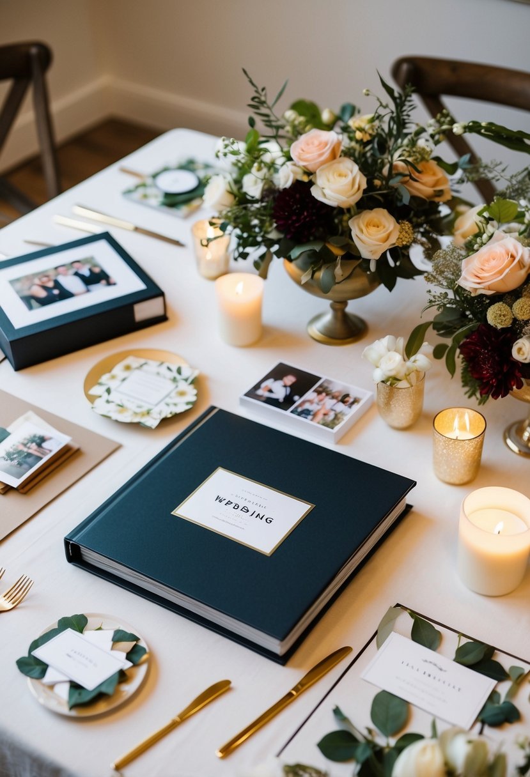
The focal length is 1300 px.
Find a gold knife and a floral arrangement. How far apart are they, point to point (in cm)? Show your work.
Gold knife: pixel (285, 700), depth: about 118.8 cm
Floral arrangement: pixel (339, 185), depth: about 141.7 cm
Offset across the image: about 51.2 cm
Depth offset = 141.7 - 118.8 = 22.9 cm
Total distance = sqrt(offset across the image^2 + depth offset^2) = sqrt(51.2^2 + 22.9^2) = 56.1 cm
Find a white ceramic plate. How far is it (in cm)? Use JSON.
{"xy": [103, 701], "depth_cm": 118.4}
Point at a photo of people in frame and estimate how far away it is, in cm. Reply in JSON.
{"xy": [61, 283], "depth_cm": 160.5}
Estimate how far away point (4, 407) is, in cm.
148.0
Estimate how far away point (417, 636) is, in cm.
123.6
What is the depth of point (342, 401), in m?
1.48
